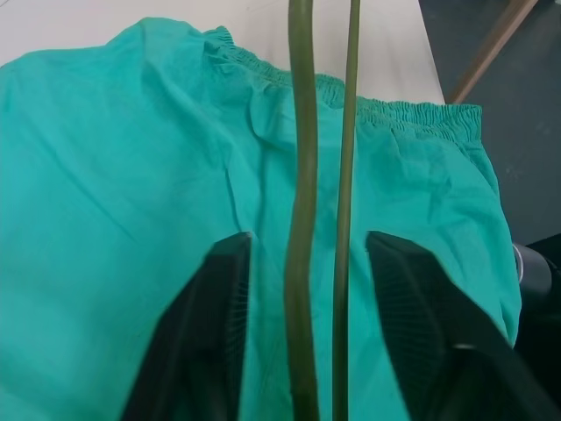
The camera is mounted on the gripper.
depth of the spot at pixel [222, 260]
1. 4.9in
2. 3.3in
2.
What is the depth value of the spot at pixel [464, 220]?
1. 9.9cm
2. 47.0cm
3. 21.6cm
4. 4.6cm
3.
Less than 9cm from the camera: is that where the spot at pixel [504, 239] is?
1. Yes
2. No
2.
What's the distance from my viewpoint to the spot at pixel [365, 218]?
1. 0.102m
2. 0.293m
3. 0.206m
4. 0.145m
3.
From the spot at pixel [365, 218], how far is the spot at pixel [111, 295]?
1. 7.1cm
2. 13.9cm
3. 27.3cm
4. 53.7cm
2.
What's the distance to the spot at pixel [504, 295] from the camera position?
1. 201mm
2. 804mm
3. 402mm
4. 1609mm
1.
